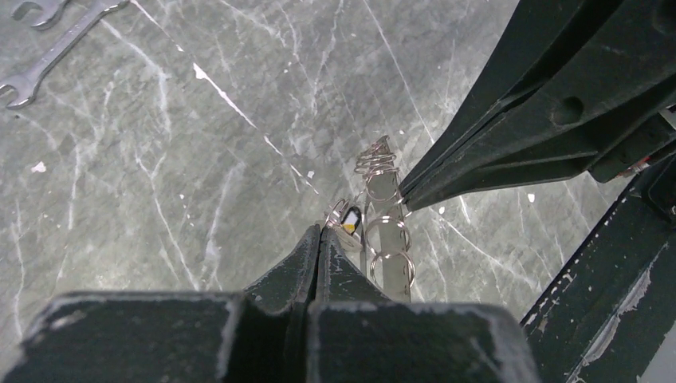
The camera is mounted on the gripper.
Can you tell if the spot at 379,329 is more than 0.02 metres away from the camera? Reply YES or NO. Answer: YES
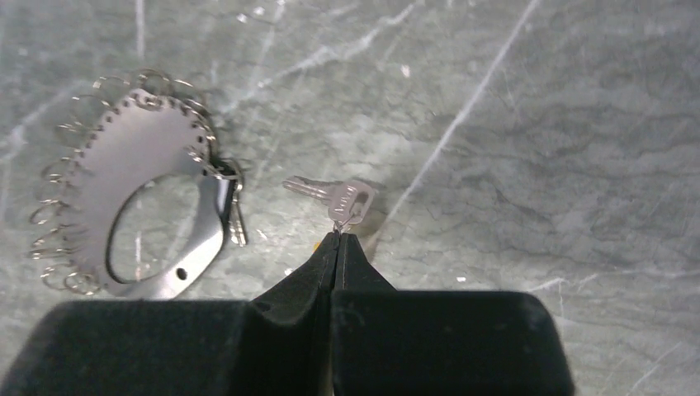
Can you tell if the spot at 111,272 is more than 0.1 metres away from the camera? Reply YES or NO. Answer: YES
